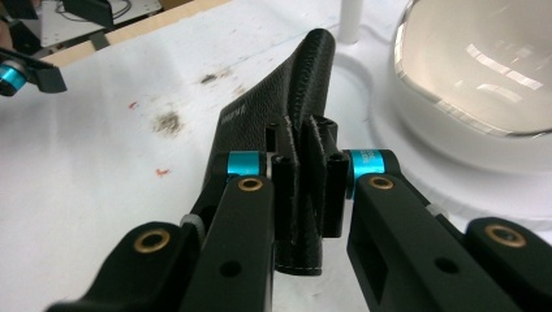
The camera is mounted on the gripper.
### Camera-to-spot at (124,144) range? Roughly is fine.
about 25 cm

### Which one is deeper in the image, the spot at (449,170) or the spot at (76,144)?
the spot at (76,144)

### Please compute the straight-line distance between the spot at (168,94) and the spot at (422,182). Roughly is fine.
about 24 cm

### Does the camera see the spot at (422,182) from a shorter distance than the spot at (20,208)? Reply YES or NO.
YES

